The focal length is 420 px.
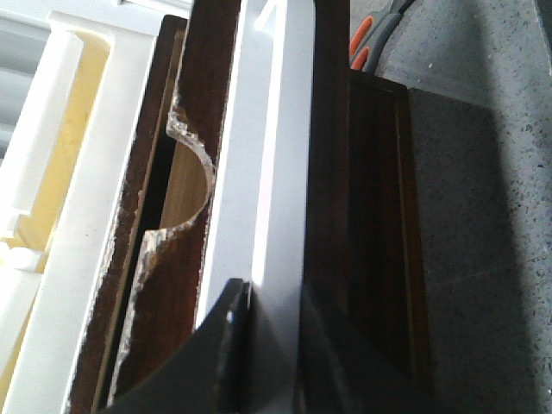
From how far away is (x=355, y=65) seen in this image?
465 millimetres

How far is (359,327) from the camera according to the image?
10.50 inches

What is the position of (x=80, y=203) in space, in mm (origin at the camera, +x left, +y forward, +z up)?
(114, 249, -8)

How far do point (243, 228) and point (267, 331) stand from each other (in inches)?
1.96

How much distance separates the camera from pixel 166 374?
0.070 meters

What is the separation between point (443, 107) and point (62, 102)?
0.262 m

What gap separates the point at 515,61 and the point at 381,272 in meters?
0.154

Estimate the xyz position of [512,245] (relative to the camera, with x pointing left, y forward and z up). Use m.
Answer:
(-0.129, 0.234, -0.030)

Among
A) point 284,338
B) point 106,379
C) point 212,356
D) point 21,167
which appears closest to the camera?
point 212,356

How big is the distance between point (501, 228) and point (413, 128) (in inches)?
5.05

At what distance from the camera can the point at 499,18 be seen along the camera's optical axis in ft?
0.914

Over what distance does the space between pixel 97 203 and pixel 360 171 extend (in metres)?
0.180

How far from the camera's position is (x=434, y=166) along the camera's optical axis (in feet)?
1.024

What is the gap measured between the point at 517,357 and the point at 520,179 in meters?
0.093

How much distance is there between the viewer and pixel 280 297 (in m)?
0.102

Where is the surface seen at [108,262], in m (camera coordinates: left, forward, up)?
(0.092, 0.235, -0.040)

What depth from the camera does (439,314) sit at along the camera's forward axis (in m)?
0.276

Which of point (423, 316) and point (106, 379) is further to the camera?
point (423, 316)

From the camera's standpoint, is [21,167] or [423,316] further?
[423,316]

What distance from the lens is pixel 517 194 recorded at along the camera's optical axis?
237 millimetres

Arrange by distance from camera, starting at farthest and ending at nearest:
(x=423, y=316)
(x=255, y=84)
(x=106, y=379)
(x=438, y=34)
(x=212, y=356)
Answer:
(x=438, y=34), (x=423, y=316), (x=106, y=379), (x=255, y=84), (x=212, y=356)

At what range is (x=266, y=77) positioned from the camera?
0.168m

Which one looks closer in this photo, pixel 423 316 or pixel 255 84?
pixel 255 84
